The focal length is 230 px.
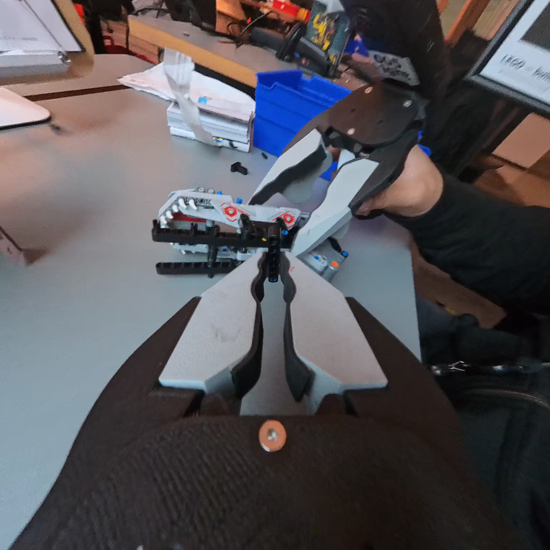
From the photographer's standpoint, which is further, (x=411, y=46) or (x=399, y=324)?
(x=399, y=324)

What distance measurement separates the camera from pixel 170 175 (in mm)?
301

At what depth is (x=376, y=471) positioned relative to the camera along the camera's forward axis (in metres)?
0.04

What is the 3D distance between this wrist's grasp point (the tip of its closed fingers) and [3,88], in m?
0.48

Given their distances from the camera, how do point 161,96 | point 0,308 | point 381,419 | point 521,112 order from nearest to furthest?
point 381,419, point 0,308, point 161,96, point 521,112

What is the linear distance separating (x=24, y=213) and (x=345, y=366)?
0.29 m

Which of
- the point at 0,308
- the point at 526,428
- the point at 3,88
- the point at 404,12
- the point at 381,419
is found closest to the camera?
the point at 381,419

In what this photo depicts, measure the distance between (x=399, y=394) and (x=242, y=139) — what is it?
423mm

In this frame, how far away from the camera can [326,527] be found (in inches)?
1.52

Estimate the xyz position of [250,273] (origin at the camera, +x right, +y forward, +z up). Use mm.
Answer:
(-12, 109, 0)

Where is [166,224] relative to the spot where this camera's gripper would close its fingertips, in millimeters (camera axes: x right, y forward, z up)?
(-82, 23, 23)

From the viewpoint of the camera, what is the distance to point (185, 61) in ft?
0.77

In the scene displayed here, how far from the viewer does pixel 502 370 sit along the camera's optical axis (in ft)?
0.70

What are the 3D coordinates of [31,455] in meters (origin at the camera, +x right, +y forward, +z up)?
(-0.122, 0.116, -0.091)

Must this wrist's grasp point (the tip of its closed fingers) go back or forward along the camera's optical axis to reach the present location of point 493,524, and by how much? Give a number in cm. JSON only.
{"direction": "back", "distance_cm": 11.1}

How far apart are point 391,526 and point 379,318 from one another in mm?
216

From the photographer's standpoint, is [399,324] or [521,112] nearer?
[399,324]

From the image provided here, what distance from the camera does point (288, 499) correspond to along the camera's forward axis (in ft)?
0.14

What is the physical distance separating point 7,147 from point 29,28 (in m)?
0.13

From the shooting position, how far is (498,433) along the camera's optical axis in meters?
0.18

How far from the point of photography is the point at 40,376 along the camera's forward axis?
0.14m

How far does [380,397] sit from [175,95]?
1.143 ft

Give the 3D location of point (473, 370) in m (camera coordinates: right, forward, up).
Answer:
(0.200, 0.232, -0.097)

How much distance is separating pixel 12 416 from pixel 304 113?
439mm

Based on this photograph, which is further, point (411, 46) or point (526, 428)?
point (526, 428)

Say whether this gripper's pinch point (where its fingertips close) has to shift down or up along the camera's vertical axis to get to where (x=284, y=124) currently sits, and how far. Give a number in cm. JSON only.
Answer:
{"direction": "up", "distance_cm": 23.2}

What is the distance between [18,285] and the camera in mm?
166
